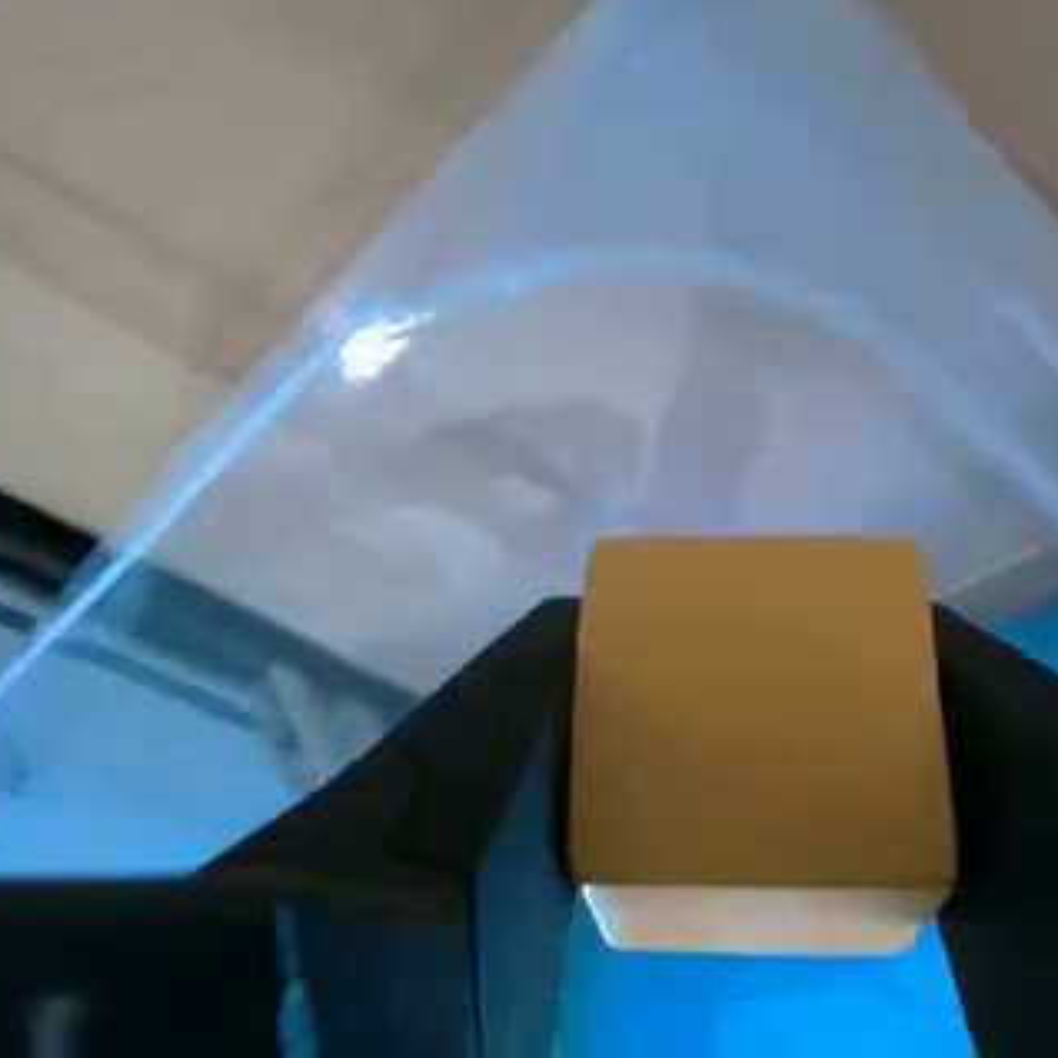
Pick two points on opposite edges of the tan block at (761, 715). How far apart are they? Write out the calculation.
True size ≈ 3.4 cm
Edges: (761, 540), (761, 949)
Size in pixels = 949 - 540 = 409 px
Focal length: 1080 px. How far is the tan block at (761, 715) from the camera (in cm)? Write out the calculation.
Distance from the camera = focal length · true size / size in pixels = 1080 · 3.4 / 409 = 9.0 cm
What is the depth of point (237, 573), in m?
0.223
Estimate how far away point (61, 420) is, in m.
0.219
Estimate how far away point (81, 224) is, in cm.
18.0
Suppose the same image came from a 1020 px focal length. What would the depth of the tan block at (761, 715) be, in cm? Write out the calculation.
Distance from the camera = focal length · true size / size in pixels = 1020 · 3.4 / 409 = 8.5 cm
